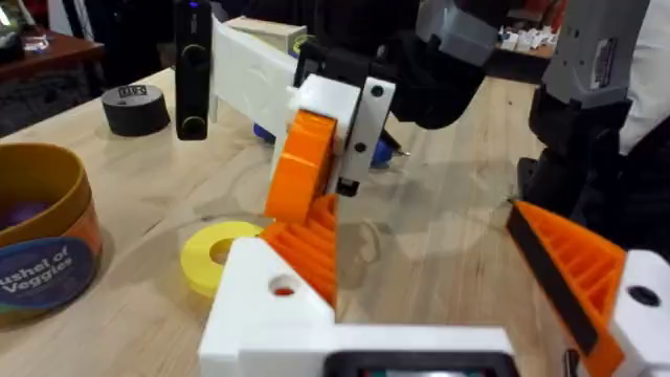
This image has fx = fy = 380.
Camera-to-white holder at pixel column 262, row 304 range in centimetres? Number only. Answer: 13.8
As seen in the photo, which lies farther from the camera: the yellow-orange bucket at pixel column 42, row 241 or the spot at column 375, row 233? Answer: spot at column 375, row 233
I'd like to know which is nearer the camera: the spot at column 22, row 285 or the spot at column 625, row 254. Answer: spot at column 625, row 254
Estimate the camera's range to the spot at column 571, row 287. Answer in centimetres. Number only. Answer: 15.4
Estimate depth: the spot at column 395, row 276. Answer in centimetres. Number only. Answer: 37.7
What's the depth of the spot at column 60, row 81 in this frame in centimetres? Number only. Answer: 304.2
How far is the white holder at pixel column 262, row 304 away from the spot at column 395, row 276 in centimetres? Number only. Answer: 25.9
